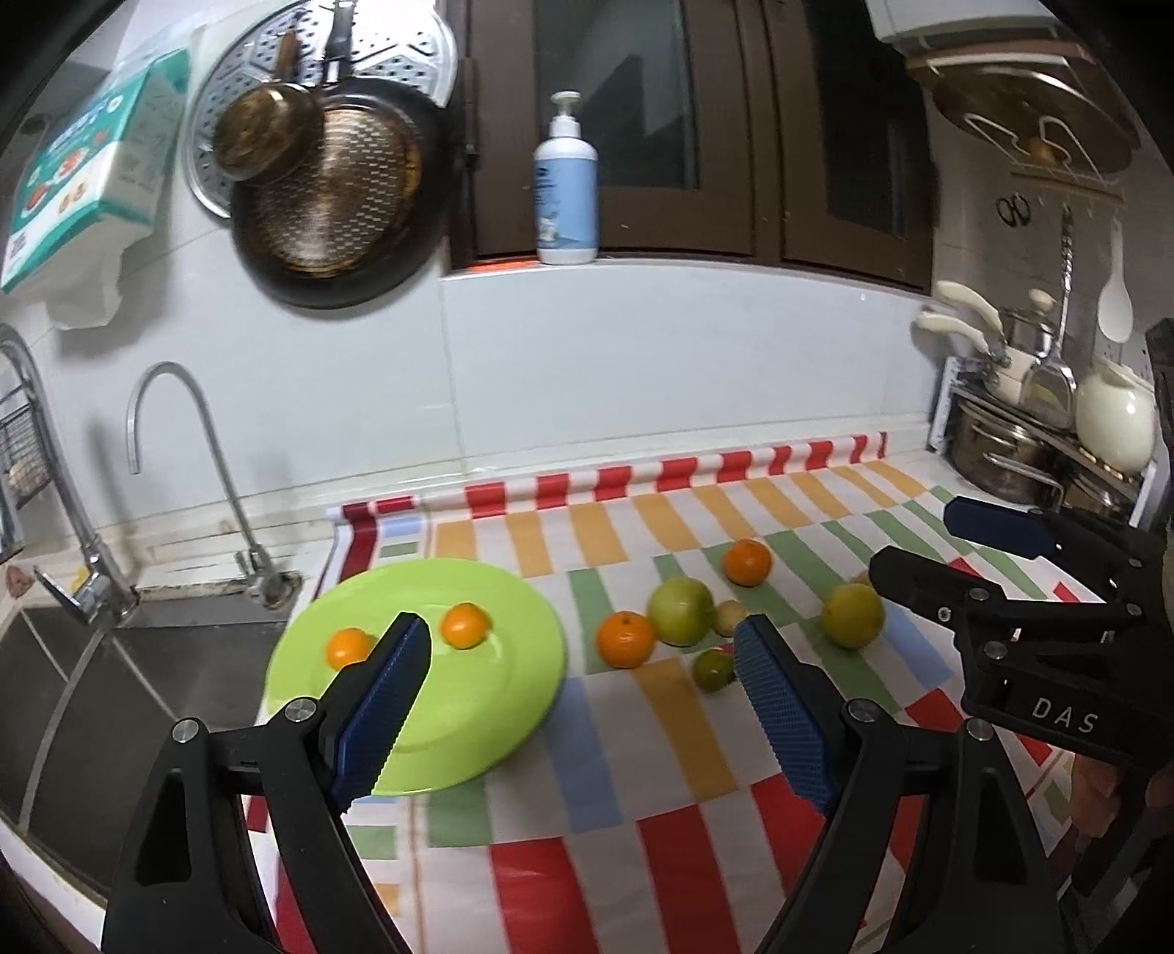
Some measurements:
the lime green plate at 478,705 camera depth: 26.1 centimeters
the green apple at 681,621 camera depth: 28.8 centimeters
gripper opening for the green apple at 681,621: 4.8 centimeters
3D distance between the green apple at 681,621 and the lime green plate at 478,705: 14.4 centimeters
